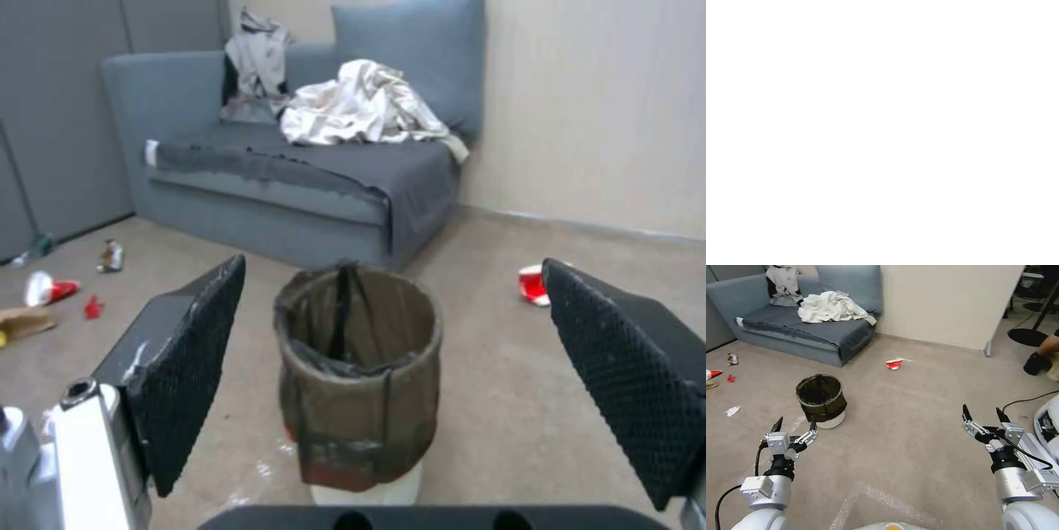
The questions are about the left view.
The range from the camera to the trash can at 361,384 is 43 centimeters.
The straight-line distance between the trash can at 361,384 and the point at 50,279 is 127 centimeters.
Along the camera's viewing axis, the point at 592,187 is 138 centimeters out.
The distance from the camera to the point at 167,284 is 124 centimeters.
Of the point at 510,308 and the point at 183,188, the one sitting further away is the point at 183,188.
